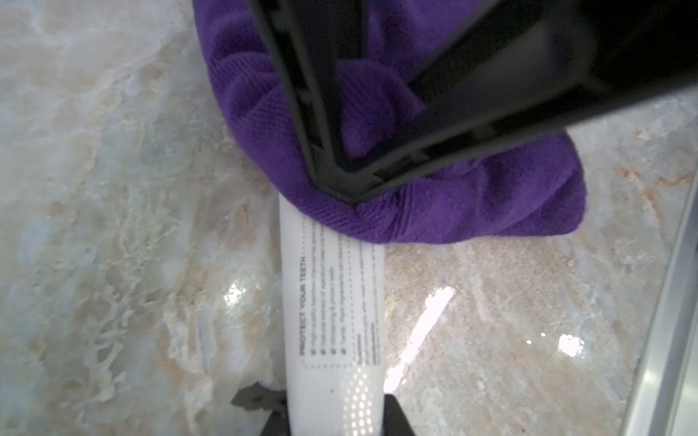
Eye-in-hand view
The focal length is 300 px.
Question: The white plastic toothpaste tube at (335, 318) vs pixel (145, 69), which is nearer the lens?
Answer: the white plastic toothpaste tube at (335, 318)

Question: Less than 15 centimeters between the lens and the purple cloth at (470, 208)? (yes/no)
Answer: yes

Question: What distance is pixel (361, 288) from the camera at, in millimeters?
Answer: approx. 85 millimeters

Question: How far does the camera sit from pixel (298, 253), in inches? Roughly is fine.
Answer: approx. 4 inches

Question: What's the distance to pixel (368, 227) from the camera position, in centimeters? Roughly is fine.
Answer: approx. 9 centimeters

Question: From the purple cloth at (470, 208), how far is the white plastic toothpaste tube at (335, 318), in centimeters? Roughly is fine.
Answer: approx. 5 centimeters

